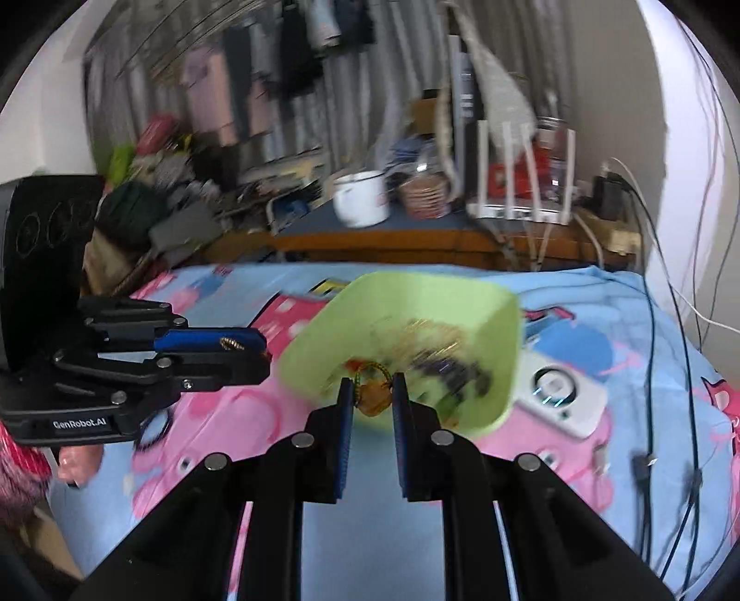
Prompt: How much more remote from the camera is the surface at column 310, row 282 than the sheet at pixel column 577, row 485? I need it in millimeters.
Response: 301 mm

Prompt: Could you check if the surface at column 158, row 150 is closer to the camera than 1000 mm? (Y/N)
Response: N

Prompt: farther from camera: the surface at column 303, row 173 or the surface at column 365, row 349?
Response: The surface at column 303, row 173

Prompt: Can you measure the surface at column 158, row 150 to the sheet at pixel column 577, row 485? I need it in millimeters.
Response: 2832 mm

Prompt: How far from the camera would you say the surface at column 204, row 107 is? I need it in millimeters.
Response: 1251 mm

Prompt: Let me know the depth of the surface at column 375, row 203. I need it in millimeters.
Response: 455 mm

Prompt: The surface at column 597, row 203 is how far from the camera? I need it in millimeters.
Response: 319 mm

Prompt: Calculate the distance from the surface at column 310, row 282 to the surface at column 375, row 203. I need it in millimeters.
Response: 173 mm

